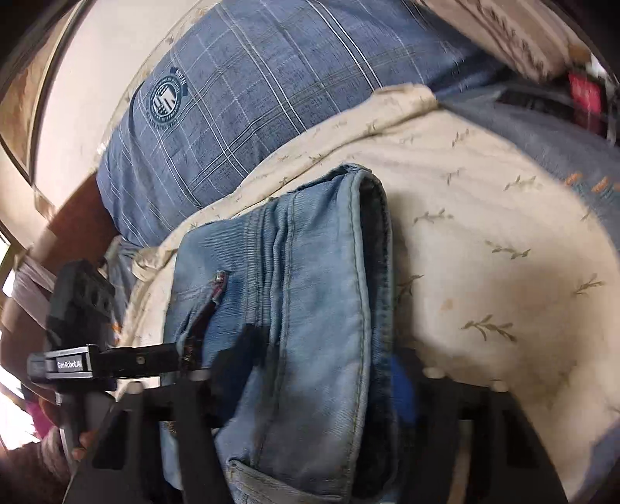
1. Find the blue checked pillow and give the pixel.
(217, 116)
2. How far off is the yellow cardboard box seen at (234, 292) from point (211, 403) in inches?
No yellow cardboard box in view, so I can't say.
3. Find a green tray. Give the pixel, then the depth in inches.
I can't tell, because I don't see any green tray.
